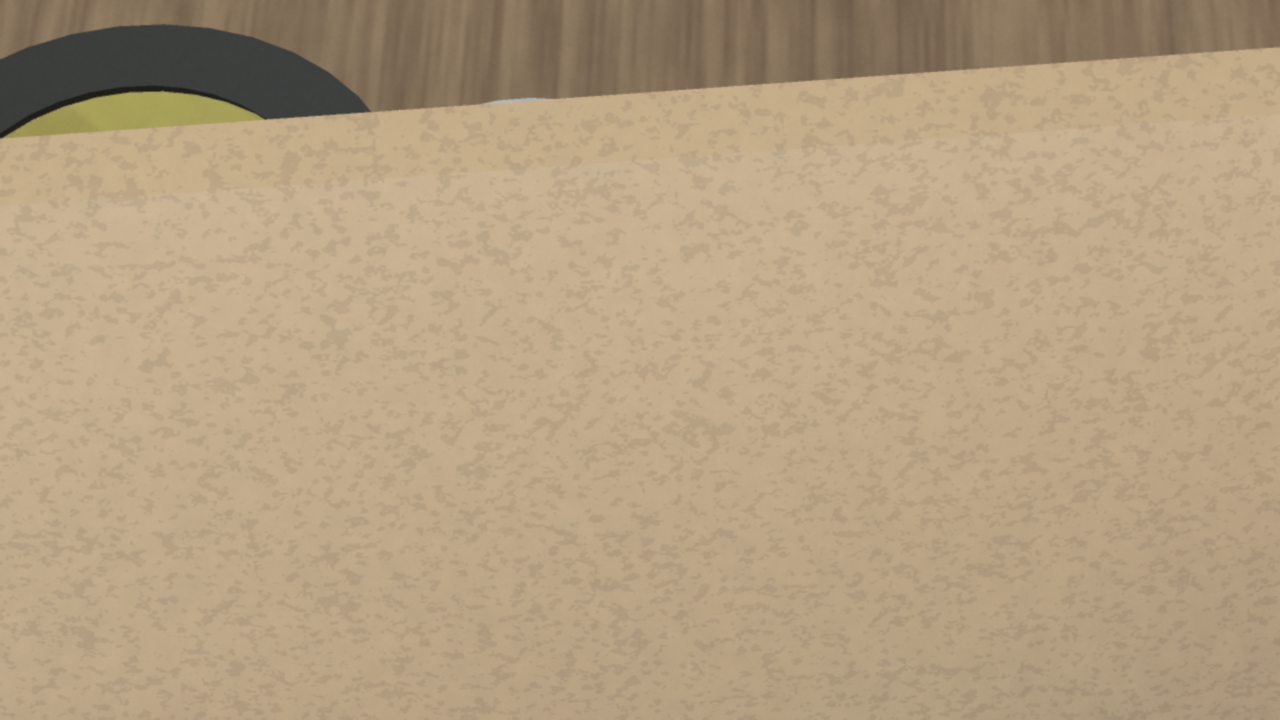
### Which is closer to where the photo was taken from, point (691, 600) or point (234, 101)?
point (691, 600)

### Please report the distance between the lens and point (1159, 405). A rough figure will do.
566 millimetres

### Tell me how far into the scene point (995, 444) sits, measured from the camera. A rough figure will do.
570 millimetres

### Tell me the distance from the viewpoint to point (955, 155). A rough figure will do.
519 millimetres

